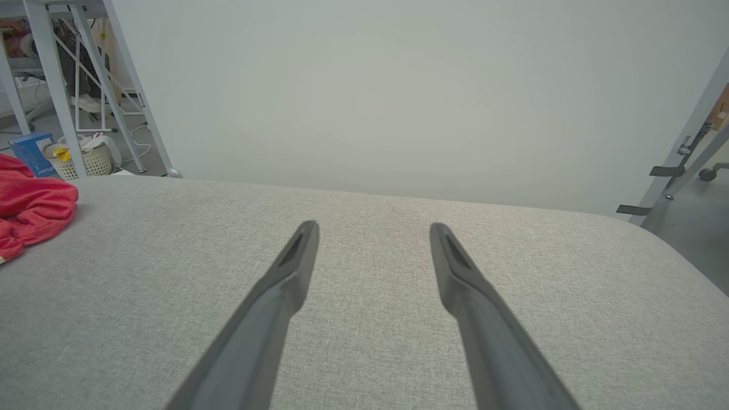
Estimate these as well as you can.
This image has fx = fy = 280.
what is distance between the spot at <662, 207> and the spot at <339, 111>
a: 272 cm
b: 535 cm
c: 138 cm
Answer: c
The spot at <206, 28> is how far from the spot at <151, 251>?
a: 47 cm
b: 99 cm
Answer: a
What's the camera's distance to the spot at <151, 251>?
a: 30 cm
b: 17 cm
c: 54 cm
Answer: a
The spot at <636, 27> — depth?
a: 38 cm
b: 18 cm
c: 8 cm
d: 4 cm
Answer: a
